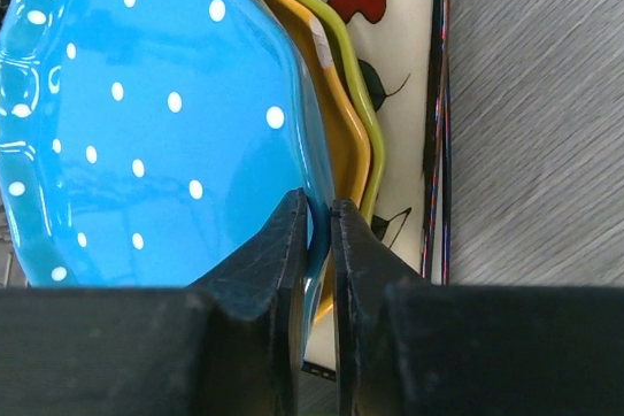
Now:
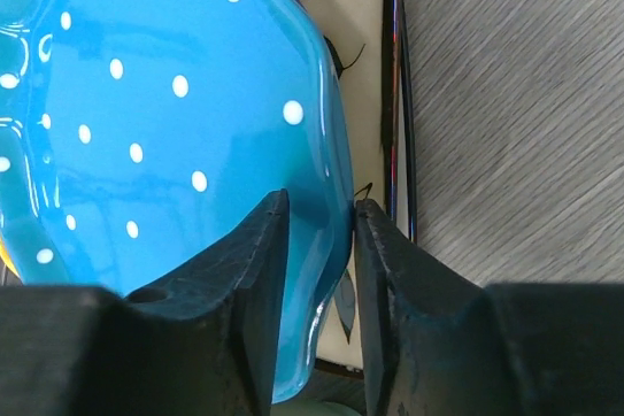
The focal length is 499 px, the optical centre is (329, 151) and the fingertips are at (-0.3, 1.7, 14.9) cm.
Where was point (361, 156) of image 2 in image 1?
[402, 182]
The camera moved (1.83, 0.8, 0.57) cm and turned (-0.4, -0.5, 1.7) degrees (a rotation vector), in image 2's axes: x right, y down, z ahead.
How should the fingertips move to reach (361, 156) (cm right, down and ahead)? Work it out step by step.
Match in image 1: (402, 182)
Lens distortion: small
Corrected for the turn = (402, 182) rotated by (0.4, 0.5, -1.7) degrees = (407, 176)
Shift in x = 407 - 361 = 46 px
Pixels from centre = 407 - 329 = 78 px
Depth = (focal length · move right - pixels from centre · move ahead) / shift = (499 · 1.83 - 78 · 0.57) / 46 = (913.17 - 44.46) / 46 = 868.71 / 46 = 18.9 cm
Right of the camera = (x - centre x) · depth / focal length = (361 - 329) · 18.9 / 499 = 1.2 cm
Down from the camera = (y - centre y) · depth / focal length = (156 - 151) · 18.9 / 499 = 0.2 cm
Offset = (right, down, depth) - fingertips = (1.2, 0.2, 18.9) - (-0.3, 1.7, 14.9) = (1.5, -1.5, 4.0) cm
Between the fingers? no
